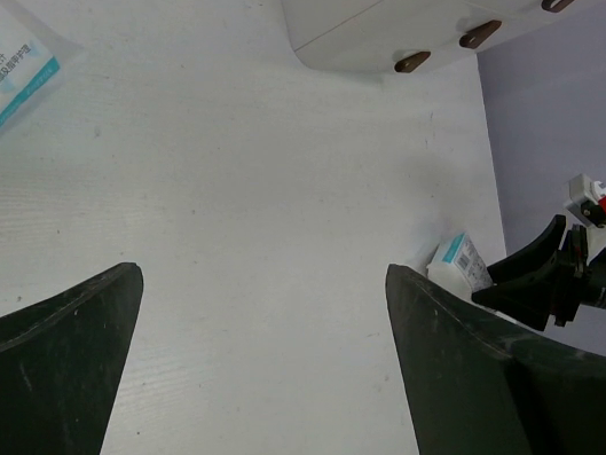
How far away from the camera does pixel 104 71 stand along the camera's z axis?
0.305 meters

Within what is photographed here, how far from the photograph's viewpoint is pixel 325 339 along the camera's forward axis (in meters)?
0.425

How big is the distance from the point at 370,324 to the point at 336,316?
0.171 feet

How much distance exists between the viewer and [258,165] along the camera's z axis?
39.1 centimetres

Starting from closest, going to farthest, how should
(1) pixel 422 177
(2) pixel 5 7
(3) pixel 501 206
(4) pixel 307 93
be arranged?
(2) pixel 5 7 < (4) pixel 307 93 < (1) pixel 422 177 < (3) pixel 501 206

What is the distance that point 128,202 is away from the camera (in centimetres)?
30.8

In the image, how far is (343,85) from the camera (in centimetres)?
48.3

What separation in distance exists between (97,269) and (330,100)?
28.9 cm

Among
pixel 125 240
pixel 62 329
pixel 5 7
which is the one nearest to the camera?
pixel 62 329

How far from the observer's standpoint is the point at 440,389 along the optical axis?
0.102 m

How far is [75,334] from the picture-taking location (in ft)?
0.335

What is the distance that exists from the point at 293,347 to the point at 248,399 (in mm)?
61

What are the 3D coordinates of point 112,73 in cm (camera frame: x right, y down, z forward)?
(-13.5, -10.9, 30.9)

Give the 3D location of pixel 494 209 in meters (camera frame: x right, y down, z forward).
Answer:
(0.290, -0.028, 0.699)

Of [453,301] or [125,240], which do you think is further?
[125,240]

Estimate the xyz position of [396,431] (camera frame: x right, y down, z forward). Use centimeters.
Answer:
(9.9, 21.6, 48.1)

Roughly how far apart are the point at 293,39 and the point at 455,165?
0.310 metres

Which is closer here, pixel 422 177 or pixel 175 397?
pixel 175 397

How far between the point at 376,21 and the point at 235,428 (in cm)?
35.0

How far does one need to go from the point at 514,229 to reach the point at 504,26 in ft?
1.316

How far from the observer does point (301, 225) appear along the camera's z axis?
1.375ft

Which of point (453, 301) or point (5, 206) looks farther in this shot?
point (5, 206)

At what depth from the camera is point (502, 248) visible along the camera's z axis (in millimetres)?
704
